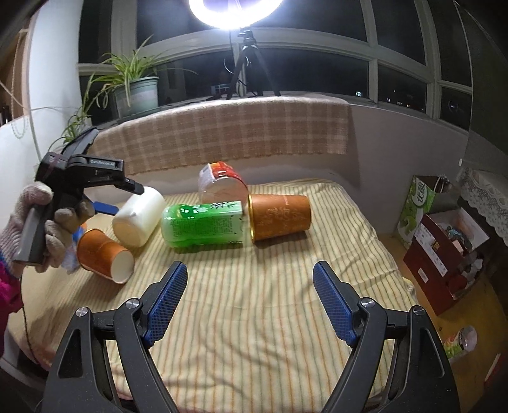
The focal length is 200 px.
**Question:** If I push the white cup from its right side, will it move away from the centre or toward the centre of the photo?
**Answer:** away from the centre

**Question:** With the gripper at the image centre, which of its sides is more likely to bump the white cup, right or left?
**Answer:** left

